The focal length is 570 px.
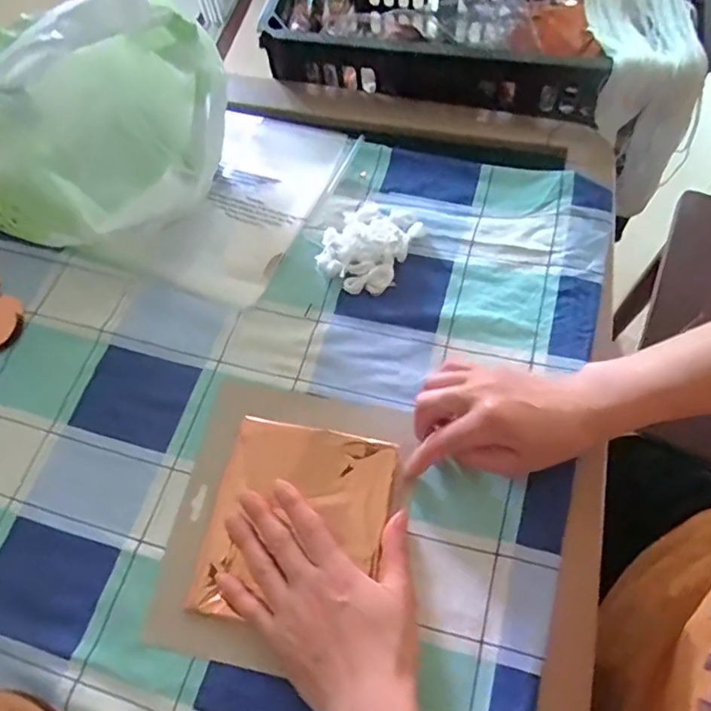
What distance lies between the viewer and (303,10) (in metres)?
0.66

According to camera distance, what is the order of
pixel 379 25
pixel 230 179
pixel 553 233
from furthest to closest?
pixel 379 25
pixel 230 179
pixel 553 233

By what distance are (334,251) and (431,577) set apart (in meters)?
0.27

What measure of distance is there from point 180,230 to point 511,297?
30.9cm

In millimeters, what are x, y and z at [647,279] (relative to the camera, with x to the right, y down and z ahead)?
(540, -141, 1051)

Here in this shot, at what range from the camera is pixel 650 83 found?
0.54m

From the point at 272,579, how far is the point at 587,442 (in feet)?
0.76

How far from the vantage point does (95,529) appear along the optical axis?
411 mm

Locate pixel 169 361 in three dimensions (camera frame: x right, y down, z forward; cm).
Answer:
(-15.4, 0.5, 47.1)

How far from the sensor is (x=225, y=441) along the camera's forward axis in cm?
43.5

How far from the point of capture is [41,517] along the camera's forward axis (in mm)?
418

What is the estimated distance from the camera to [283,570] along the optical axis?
0.38 metres

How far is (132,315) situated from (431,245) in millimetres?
270

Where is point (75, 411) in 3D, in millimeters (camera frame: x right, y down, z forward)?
(-225, 45, 458)

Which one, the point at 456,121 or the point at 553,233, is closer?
the point at 553,233

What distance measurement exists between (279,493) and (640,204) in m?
0.50

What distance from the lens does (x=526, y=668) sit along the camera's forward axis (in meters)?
0.35

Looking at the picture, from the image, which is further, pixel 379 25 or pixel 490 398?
pixel 379 25

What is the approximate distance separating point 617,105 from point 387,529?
1.541 feet

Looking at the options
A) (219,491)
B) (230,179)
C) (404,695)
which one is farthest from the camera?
(230,179)

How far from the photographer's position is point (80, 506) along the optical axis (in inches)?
16.52

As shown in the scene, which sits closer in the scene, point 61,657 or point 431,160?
point 61,657

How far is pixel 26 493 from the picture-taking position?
427mm
